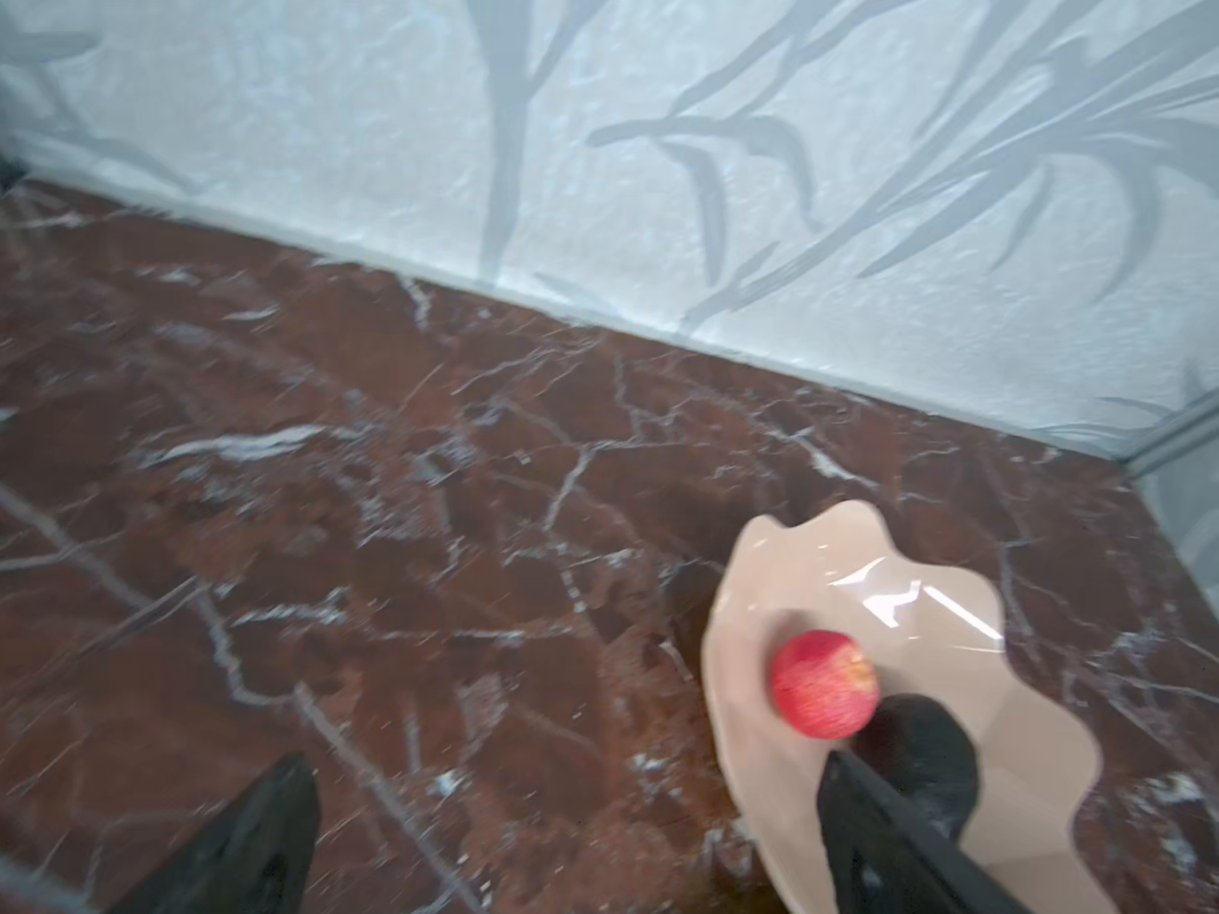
Wider than 14 centimetres? I mean the small red apple. True or false? -> false
What's the depth of the small red apple in this frame? -> 31.7 centimetres
Could you work out the distance between the bowl at pixel (822, 574) and the small red apple at pixel (822, 670)? -> 7.8 centimetres
Distance of the bowl from the lens? -> 37.6 centimetres
